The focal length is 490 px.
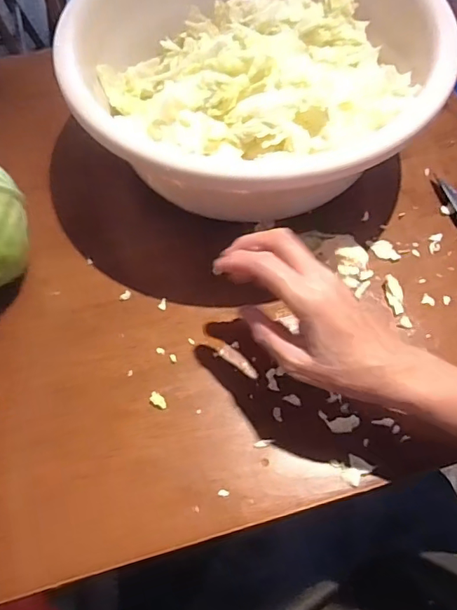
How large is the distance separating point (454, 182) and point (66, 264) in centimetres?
40.4

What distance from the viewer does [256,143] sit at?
0.39 metres

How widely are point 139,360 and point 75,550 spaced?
0.15 m

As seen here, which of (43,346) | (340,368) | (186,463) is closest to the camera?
(340,368)

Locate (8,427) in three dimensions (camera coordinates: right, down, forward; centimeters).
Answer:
(-18.1, 10.1, 39.2)

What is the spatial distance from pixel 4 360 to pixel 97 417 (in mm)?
103

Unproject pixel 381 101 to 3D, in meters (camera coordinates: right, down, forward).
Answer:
(0.122, -0.164, 0.410)

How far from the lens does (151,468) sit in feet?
1.24

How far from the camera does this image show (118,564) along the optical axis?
13.86 inches

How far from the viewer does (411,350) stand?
332mm

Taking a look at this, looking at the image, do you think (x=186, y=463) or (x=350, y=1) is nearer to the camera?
(x=186, y=463)

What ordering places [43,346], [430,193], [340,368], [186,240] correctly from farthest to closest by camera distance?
[186,240] → [430,193] → [43,346] → [340,368]

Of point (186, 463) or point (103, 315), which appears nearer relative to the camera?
point (186, 463)

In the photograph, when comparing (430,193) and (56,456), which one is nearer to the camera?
(56,456)

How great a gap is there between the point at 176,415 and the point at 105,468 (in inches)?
2.70

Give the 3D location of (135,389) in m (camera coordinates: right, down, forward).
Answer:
(-0.079, 0.072, 0.408)

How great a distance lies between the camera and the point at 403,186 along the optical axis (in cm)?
52.4

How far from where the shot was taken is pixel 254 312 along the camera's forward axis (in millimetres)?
363

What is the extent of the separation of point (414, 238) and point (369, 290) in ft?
0.27

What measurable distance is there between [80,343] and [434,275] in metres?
0.33

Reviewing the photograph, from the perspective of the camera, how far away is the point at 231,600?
58.1cm

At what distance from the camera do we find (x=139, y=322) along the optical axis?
0.44m

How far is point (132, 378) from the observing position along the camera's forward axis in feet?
1.36
